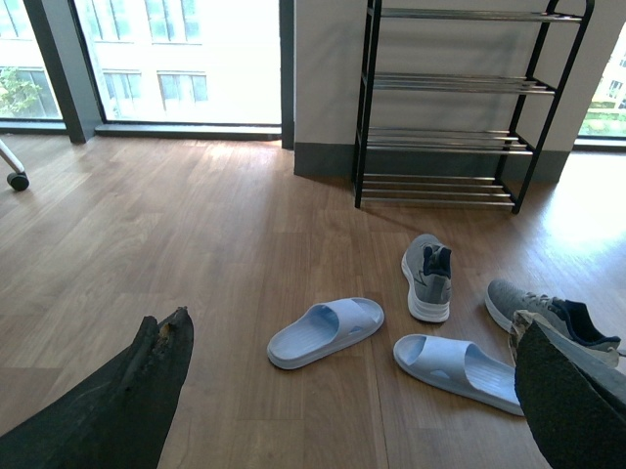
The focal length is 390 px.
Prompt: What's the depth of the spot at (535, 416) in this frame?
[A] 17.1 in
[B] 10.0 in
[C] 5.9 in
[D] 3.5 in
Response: D

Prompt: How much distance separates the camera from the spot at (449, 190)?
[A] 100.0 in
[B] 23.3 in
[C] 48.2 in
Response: C

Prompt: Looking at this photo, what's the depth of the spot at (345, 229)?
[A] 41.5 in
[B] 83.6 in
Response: A

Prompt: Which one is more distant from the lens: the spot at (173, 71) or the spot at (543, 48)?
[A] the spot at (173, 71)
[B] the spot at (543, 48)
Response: A

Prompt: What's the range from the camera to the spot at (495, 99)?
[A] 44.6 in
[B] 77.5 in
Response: A

